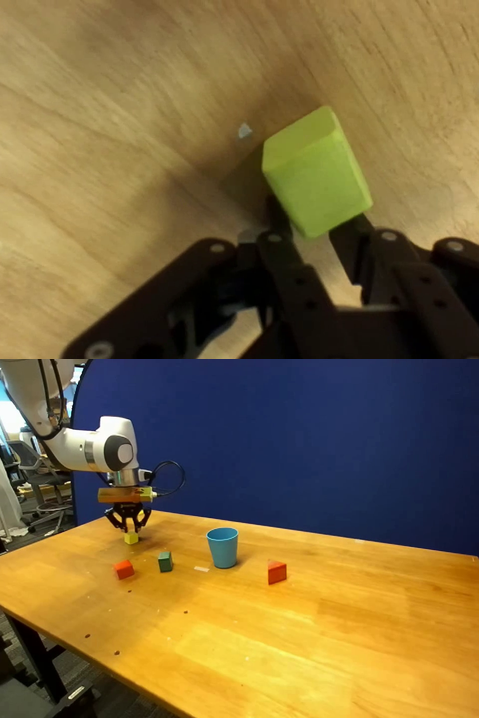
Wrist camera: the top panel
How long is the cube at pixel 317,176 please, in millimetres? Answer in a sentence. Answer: Physically, the cube at pixel 317,176 is about 42 mm in length.
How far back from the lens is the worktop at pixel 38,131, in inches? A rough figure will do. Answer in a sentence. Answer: The camera is separated from the worktop at pixel 38,131 by 6 in.
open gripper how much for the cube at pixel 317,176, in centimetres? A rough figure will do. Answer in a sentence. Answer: The cube at pixel 317,176 has a width of 3 cm.
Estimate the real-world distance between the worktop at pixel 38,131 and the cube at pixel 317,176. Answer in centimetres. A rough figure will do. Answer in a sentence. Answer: Between the worktop at pixel 38,131 and the cube at pixel 317,176, the distance is 11 cm.
